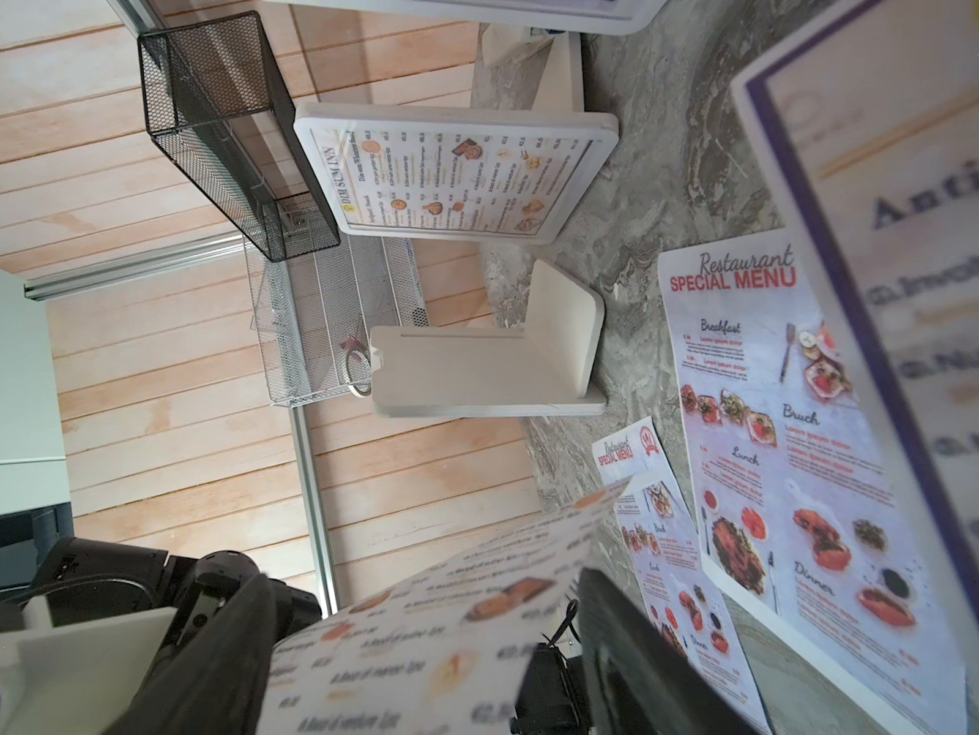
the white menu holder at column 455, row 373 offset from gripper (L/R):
right by 0.022 metres
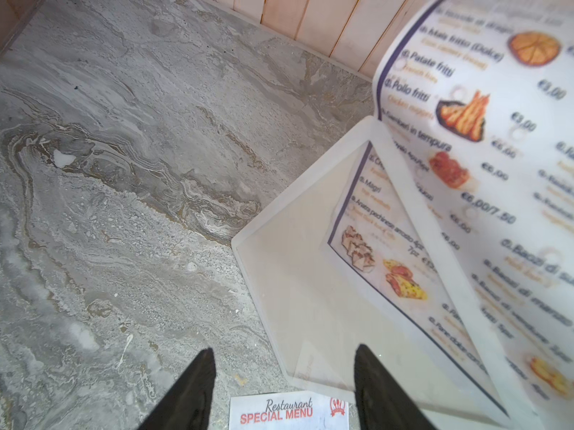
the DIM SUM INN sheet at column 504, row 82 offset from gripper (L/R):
right by 0.081 metres
